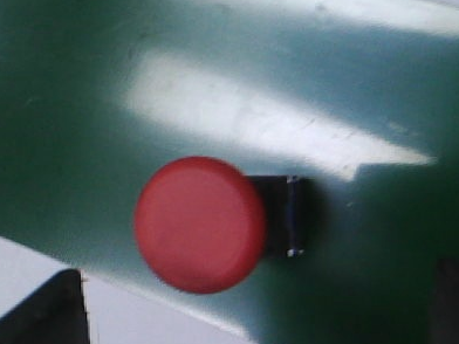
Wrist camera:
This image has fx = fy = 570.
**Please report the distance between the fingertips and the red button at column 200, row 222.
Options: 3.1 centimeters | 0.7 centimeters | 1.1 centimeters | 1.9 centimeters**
3.1 centimeters

